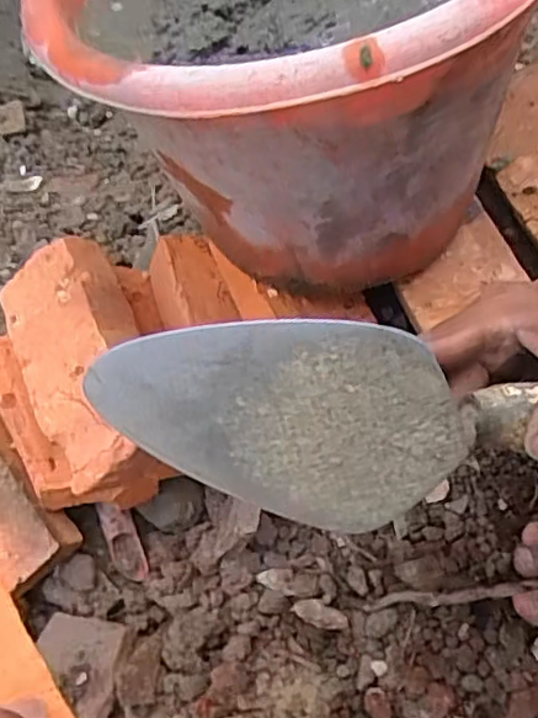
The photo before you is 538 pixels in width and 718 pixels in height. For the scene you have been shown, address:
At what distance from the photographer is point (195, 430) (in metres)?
0.302

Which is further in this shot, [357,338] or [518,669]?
[518,669]

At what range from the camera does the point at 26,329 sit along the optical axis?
0.482 m

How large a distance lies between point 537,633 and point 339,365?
0.319 m

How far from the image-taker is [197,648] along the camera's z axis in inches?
19.67

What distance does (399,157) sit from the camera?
0.351m

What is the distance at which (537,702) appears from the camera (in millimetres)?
479

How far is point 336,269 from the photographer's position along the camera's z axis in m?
0.424

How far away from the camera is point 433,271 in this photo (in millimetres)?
471

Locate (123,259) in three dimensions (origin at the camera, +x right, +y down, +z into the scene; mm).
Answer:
(-125, -86, 618)

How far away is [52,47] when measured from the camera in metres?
0.308

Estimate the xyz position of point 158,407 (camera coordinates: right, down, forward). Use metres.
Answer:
(-0.046, 0.020, 0.299)

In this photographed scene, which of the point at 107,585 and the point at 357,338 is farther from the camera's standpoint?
the point at 107,585

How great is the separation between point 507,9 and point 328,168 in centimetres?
10.4

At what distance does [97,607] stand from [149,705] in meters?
0.074

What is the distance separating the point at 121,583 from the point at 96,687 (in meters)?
0.073

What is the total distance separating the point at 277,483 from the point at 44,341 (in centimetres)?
23.0

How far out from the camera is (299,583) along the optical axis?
517 mm

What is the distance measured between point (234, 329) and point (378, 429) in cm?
7.2

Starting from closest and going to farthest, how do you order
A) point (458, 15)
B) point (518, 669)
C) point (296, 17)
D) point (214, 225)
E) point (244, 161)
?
point (458, 15) < point (244, 161) < point (296, 17) < point (214, 225) < point (518, 669)

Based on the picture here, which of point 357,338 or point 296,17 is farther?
point 296,17

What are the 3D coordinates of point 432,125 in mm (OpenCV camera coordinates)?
(80, -114, 345)

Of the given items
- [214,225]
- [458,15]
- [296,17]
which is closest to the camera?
[458,15]
